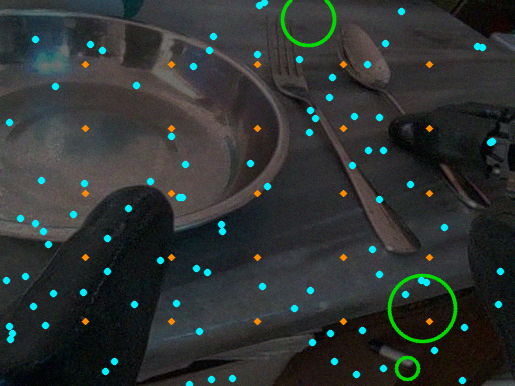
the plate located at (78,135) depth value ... 22 cm
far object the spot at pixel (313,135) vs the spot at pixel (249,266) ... The spot at pixel (313,135)
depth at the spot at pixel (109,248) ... 7 cm
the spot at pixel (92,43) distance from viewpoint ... 25 cm
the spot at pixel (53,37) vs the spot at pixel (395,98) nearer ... The spot at pixel (53,37)
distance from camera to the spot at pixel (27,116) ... 21 cm
